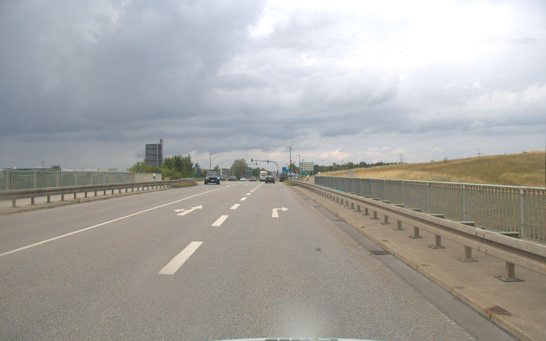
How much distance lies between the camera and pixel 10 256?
8159 mm

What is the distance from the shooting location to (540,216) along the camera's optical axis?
7.07 metres

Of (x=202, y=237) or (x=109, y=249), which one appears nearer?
(x=109, y=249)

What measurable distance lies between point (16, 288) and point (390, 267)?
551cm

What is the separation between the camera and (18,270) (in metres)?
7.01

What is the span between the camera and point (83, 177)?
29839 millimetres

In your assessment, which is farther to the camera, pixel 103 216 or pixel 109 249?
pixel 103 216

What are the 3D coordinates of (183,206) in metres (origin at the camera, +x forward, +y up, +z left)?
(20.96, -1.69, 4.27)

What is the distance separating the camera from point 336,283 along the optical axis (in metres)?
6.50

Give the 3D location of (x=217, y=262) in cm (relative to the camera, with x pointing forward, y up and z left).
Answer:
(788, -156, 103)

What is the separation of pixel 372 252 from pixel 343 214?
23.7 feet

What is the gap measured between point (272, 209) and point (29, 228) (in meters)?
9.90

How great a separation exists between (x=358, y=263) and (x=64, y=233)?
7.56 metres

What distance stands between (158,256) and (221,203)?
15.4 meters

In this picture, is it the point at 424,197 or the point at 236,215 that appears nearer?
the point at 424,197

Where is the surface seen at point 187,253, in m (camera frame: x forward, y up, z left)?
(8.82, -1.56, 1.72)

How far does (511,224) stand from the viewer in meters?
7.97

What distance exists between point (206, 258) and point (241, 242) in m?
2.00

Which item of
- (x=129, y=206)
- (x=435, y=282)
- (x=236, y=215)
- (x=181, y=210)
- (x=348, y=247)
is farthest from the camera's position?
(x=129, y=206)

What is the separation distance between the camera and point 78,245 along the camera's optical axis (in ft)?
31.3

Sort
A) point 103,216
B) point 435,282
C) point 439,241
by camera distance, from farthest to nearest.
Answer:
point 103,216 > point 439,241 > point 435,282

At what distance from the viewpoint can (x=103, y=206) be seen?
2033cm

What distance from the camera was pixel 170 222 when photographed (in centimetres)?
1422
